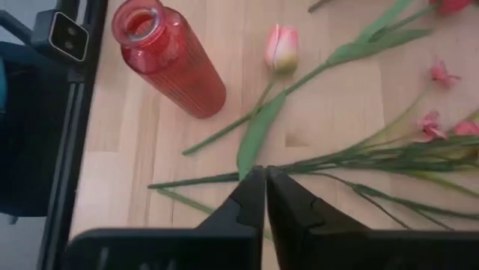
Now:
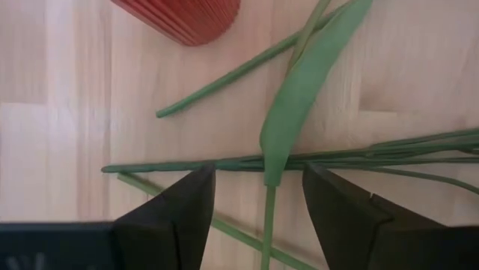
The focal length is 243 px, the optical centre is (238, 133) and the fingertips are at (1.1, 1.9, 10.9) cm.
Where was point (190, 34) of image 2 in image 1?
[201, 112]
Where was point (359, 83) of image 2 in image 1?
[284, 134]
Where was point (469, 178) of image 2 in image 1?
[340, 175]
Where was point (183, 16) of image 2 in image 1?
[198, 103]
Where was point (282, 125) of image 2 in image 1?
[247, 154]
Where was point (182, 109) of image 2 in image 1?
[196, 151]
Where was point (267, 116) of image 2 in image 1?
[238, 151]
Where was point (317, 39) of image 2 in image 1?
[260, 114]
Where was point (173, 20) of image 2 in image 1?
[193, 105]
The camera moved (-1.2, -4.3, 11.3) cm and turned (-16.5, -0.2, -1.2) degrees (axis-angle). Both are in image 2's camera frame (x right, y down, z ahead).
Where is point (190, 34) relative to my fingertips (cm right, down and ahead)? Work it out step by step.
Same point in image 1: (201, 112)
Lens distortion: small, but there's too little parallax to triangulate reliably
Depth ≈ 10.9 cm
Right of the camera = (x − centre x) × depth / focal length = (190 − 238) × 10.9 / 243 = -2.2 cm
Down from the camera = (y − centre y) × depth / focal length = (34 − 133) × 10.9 / 243 = -4.4 cm
Offset = (right, down, depth) − fingertips = (-2.2, -4.4, 10.9) − (1.1, 1.9, 10.9) = (-3.3, -6.3, 0.0) cm
Between the fingers? no
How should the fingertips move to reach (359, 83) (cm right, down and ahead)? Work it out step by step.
Same point in image 1: (284, 134)
Lens distortion: small
With the camera's turn undone = (284, 134) rotated by (16.5, 0.2, 1.2) degrees = (288, 63)
Parallax in x = 288 − 359 = -71 px
Pixels from centre = 288 − 238 = 50 px
Depth = (focal length × move right − pixels from centre × move ahead) / parallax = (243 × (-1.2) − 50 × 11.3) / (-71) = (-291.6 − 565) / (-71) = -856.6 / (-71) = 12.1 cm
Right of the camera = (x − centre x) × depth / focal length = (359 − 238) × 12.1 / 243 = 6.0 cm
Down from the camera = (y − centre y) × depth / focal length = (83 − 133) × 12.1 / 243 = -2.5 cm
Offset = (right, down, depth) − fingertips = (6.0, -2.5, 12.1) − (1.1, 1.9, 10.9) = (4.9, -4.4, 1.2) cm
Between the fingers? no
